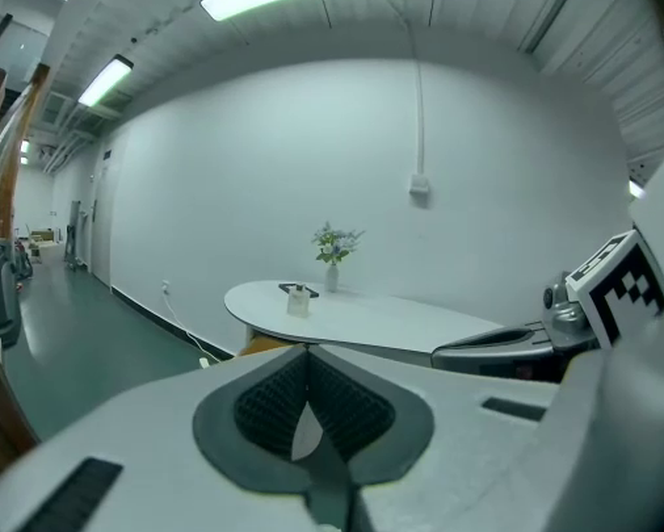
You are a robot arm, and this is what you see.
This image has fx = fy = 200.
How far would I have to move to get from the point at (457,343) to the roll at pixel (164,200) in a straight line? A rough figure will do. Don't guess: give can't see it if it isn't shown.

can't see it

In this picture, how far from the camera is the desk at pixel (365,321)? A rough figure will do. Don't guess: give can't see it if it isn't shown.

0.66m

